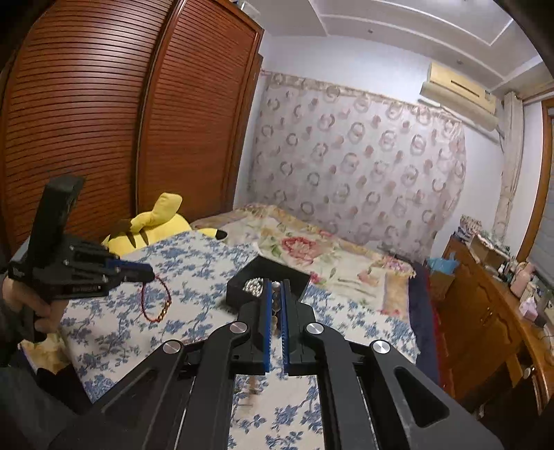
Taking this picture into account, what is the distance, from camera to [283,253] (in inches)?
46.03

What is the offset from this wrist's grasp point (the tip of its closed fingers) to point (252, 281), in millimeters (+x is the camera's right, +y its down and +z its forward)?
(-51, 67, 318)

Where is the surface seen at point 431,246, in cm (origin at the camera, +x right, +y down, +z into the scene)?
(160.0, 13.8, 176.4)

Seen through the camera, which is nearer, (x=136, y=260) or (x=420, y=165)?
(x=136, y=260)

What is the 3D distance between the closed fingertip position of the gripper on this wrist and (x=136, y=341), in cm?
29.2

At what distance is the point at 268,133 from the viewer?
7.190 feet

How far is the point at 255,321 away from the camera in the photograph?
0.086 m

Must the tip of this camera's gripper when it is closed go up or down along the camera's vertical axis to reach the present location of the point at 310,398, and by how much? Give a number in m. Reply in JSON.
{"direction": "down", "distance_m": 0.205}

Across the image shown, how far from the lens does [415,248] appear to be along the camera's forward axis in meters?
1.854

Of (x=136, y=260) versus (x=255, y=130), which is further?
(x=255, y=130)

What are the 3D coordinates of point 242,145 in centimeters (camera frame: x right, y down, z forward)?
(-37.0, -98.5, 222.0)

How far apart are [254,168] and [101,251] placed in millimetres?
2329

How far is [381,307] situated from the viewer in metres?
0.878

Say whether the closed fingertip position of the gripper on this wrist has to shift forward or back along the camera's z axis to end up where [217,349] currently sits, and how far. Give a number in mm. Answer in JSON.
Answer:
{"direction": "back", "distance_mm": 63}

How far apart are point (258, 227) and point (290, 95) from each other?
1598 millimetres

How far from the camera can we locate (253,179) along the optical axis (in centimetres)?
244.1

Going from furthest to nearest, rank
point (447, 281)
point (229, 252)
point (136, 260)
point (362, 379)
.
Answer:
point (447, 281) → point (229, 252) → point (136, 260) → point (362, 379)

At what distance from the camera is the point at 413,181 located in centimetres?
171.7

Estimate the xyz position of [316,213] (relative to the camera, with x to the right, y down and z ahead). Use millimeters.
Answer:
(437, -215, 2248)

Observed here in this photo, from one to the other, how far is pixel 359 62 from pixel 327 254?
199.1 centimetres

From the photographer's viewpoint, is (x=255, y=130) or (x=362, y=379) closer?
(x=362, y=379)

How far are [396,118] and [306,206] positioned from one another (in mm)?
1357

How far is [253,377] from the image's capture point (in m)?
0.263

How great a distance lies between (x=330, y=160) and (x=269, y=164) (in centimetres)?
68.3

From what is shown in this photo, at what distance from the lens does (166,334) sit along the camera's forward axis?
11.46 inches

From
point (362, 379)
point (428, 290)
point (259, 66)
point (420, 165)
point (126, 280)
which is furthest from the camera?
point (259, 66)

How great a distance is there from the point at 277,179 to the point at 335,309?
2.034 metres
